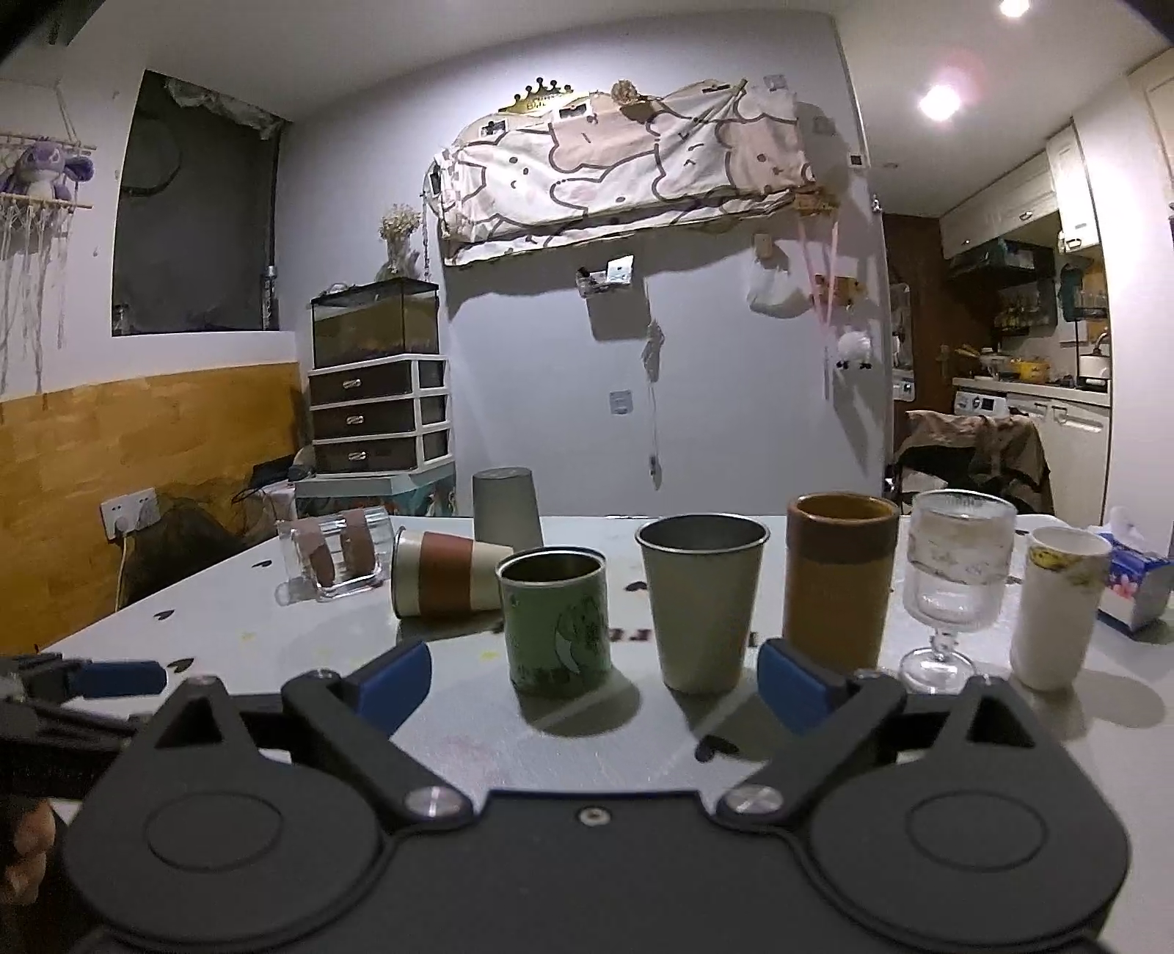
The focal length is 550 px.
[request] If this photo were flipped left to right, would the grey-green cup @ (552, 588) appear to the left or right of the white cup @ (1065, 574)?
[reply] Right
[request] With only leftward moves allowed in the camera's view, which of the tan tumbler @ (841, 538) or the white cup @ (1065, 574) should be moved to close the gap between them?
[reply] The white cup
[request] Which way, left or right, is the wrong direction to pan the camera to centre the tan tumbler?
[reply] Left
